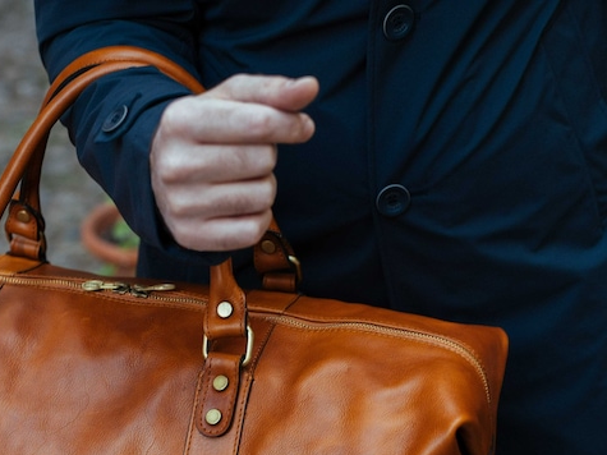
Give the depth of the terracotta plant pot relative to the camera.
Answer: 2.59 m.
